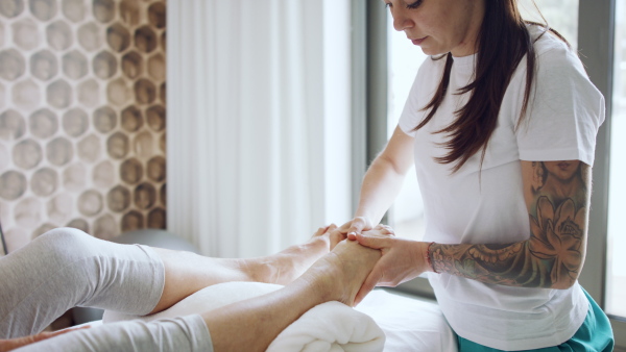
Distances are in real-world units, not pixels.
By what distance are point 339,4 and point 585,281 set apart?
1.30 m

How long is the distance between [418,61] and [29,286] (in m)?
1.55

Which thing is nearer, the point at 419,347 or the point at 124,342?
the point at 124,342

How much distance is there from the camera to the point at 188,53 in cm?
230

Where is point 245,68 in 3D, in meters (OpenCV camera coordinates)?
(-0.28, -0.46, 2.04)

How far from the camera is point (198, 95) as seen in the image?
2260 mm

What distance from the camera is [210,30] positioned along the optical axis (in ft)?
7.11

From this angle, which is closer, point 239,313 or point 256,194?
point 239,313

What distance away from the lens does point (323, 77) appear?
1828 millimetres

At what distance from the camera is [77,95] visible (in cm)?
221

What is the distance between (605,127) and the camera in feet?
4.68

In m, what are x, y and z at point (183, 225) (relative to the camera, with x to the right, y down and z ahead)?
(-0.65, 0.25, 2.41)

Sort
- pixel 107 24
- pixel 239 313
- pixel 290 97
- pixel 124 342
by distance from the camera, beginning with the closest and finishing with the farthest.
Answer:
1. pixel 124 342
2. pixel 239 313
3. pixel 290 97
4. pixel 107 24

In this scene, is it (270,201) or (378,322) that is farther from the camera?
(270,201)

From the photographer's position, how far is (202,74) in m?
2.25

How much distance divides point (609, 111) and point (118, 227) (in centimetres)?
213

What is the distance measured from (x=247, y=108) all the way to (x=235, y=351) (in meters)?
1.37

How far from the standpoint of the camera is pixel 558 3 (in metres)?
1.57

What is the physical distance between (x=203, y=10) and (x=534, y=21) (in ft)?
5.26

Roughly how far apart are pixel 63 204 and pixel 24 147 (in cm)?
30

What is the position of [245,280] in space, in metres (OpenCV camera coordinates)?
(-0.17, 0.27, 1.25)

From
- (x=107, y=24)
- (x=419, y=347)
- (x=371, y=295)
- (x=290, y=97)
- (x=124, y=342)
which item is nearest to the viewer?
(x=124, y=342)

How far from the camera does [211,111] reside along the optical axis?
221cm
